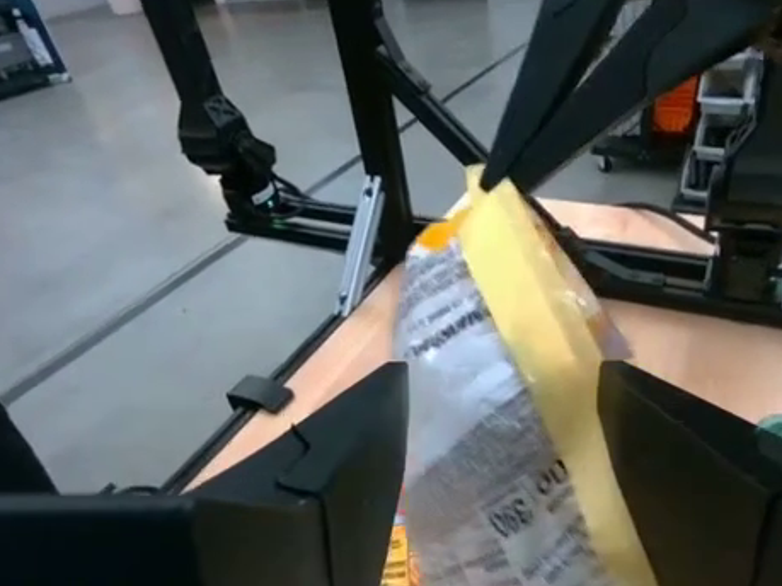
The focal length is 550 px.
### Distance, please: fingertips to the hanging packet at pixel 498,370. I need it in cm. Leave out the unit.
0.4

